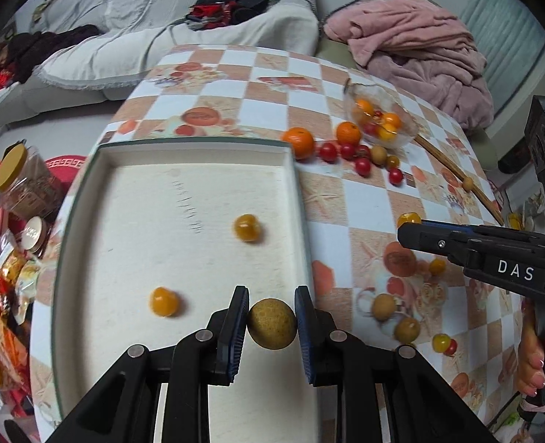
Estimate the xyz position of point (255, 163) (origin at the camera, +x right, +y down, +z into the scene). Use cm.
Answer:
(-1.8, -6.3, 23.8)

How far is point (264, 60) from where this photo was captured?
0.369 meters

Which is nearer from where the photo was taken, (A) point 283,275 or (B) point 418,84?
(A) point 283,275

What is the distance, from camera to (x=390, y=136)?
26.5 centimetres

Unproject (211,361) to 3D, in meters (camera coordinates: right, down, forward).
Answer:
(-0.021, 0.049, 0.066)

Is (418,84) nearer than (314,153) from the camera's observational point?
No

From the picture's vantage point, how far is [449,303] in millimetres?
207

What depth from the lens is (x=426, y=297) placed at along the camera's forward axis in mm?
206

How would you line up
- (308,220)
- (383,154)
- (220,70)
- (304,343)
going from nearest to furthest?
(304,343), (308,220), (383,154), (220,70)

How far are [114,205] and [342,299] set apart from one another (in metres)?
0.241

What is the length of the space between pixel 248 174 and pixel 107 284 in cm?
17.6

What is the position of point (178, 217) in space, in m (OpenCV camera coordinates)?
(-0.086, -0.004, 0.195)

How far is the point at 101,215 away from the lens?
181 mm

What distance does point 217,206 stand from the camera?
0.680ft

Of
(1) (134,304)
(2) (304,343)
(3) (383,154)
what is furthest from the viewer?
(3) (383,154)

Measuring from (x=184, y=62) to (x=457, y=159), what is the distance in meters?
0.605

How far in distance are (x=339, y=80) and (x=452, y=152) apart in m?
0.293

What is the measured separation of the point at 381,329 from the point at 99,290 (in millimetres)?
264

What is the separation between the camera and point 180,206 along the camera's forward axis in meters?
0.201

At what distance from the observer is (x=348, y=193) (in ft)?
0.815

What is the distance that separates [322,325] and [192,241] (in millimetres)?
139

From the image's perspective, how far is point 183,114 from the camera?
26.5 centimetres
